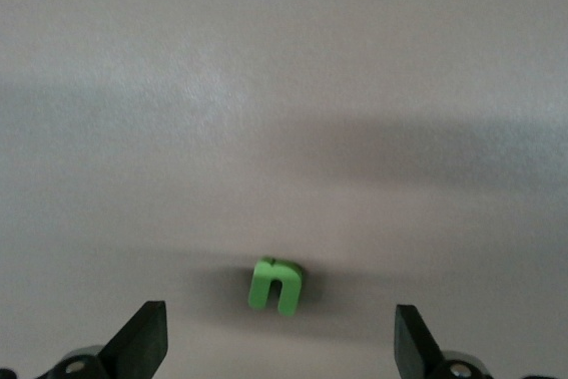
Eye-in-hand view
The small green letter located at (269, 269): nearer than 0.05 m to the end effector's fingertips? Yes.
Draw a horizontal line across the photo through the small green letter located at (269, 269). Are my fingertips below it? Yes.
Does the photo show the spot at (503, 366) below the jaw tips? Yes.
